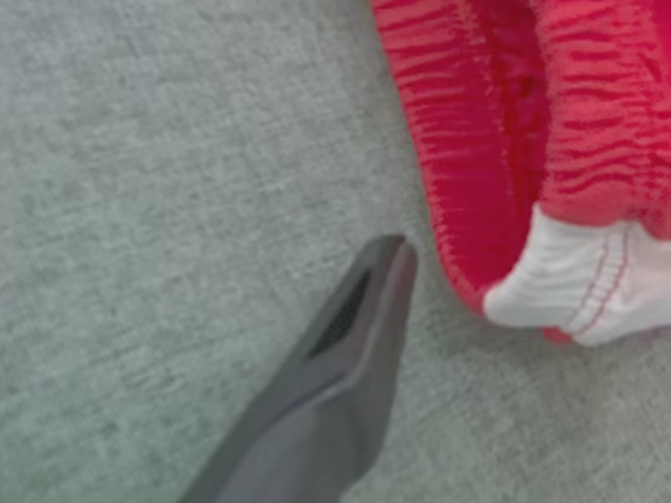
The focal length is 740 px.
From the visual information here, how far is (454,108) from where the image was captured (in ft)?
0.386

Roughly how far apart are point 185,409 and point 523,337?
50 millimetres

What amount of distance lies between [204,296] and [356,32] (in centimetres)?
5.3

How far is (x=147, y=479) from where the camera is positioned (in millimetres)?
101

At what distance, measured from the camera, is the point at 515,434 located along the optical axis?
112 mm

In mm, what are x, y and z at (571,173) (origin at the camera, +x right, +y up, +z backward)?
(30, 10, -92)

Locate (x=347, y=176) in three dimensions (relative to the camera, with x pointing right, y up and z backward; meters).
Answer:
(0.002, 0.012, -0.120)

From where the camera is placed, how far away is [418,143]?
0.396 ft

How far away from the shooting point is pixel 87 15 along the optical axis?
0.120 metres

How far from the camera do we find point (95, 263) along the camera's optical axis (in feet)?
0.353

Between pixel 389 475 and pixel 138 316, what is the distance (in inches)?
1.56

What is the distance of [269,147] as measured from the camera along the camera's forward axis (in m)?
0.119

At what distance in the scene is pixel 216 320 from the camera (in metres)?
0.109

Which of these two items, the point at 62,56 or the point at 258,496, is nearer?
the point at 258,496

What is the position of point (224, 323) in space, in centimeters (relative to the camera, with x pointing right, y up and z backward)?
(-1.4, -1.0, -10.9)

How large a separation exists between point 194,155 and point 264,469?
5.5 cm

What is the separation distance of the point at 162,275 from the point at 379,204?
3.3 cm

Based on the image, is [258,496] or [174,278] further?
[174,278]

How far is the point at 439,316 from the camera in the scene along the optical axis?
0.115 meters

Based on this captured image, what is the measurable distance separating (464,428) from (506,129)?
47 mm
